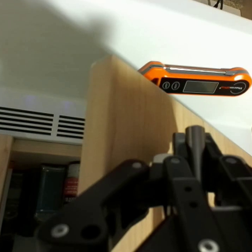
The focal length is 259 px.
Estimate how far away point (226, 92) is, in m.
0.364
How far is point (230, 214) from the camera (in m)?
0.094
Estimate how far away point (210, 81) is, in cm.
34.5
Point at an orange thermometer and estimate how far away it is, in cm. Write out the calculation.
Position in the image: (201, 82)
Opposite edges: (194, 94), (195, 67)
Apparent size = √((195 - 194)² + (94 - 67)²) = 27 px
Real size ≈ 3.7 cm
Depth = focal length · real size / apparent size = 259 · 3.7 / 27 = 35.5 cm
